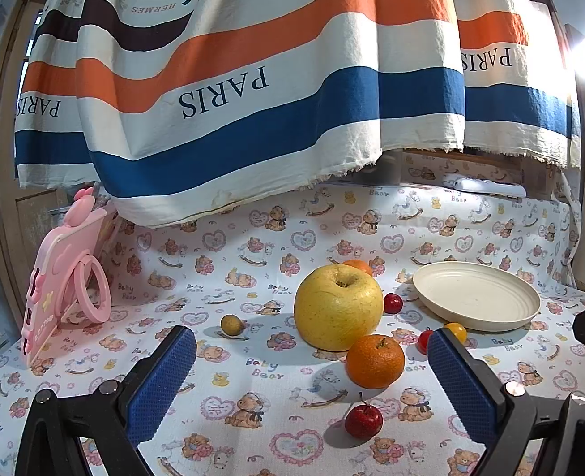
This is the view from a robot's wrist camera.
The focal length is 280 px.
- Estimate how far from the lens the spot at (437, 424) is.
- 15.0 centimeters
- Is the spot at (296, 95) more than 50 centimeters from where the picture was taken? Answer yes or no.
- no
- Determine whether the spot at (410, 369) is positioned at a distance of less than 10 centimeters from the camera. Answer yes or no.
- no
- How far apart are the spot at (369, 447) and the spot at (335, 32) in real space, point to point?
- 40.0 centimeters
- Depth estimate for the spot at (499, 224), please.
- 37.0 centimeters
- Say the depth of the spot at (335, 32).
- 25.3 centimeters
